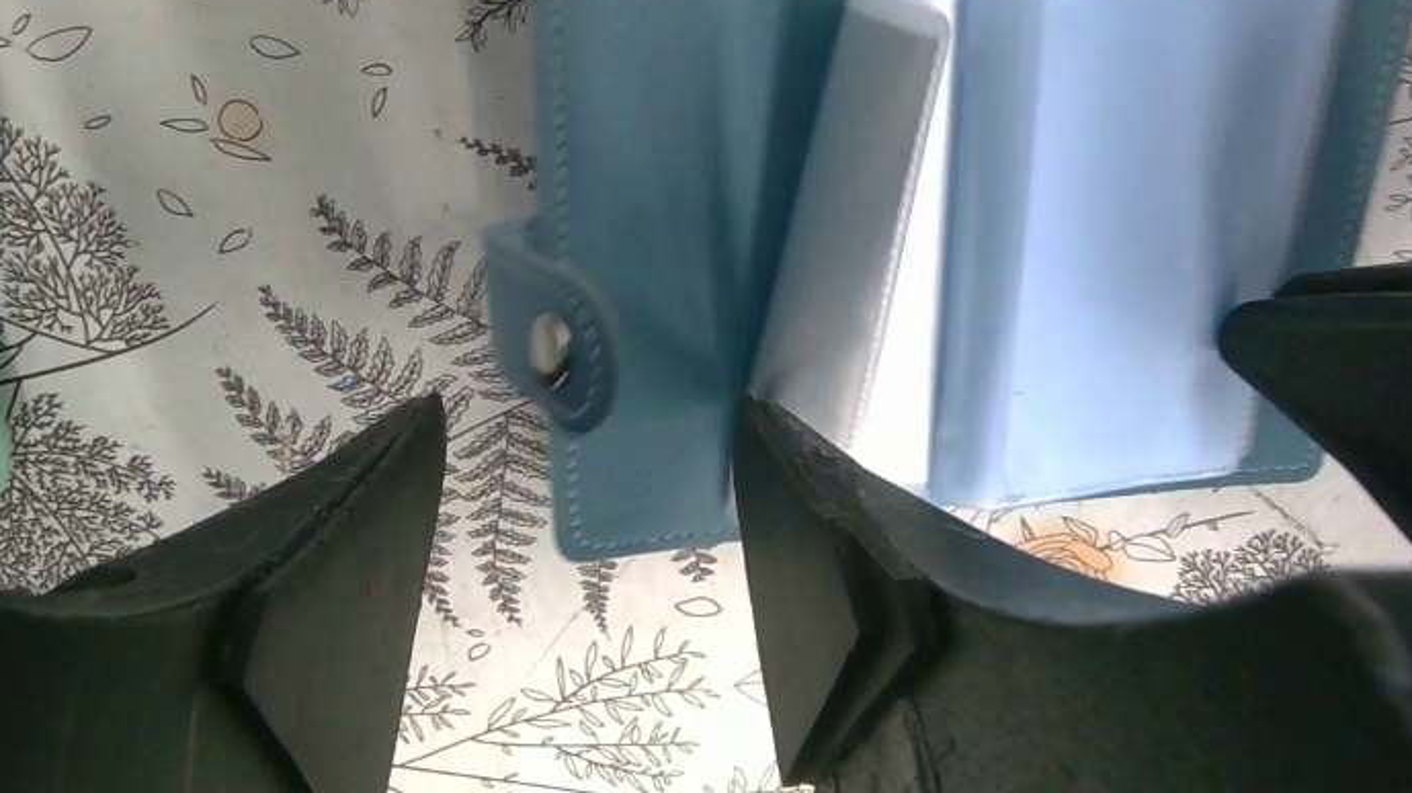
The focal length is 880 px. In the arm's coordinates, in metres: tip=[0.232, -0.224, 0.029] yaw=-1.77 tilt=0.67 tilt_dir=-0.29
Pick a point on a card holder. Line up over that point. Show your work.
Card holder: pixel (683, 39)
Where the gripper would land: (593, 421)
Error right in the image: about 0.016 m
Error up in the image: about 0.062 m
Image right, in the arm's axes = (cos(yaw), sin(yaw)) = (cos(-1.77), sin(-1.77)) = (-0.198, -0.980)
Image up, in the arm's axes = (-sin(yaw), cos(yaw)) = (0.980, -0.198)
Move = error right * image right + error up * image up = 0.016 * (-0.198, -0.980) + 0.062 * (0.980, -0.198) = (0.058, -0.028) m
New position = tip + move = (0.232, -0.224) + (0.058, -0.028) = (0.290, -0.252) m
Length of the move = sqrt(0.058^2 + (-0.028)^2) = 0.064 m
Lined up already (within 0.02 m)? 0.064 >= 0.02, so no
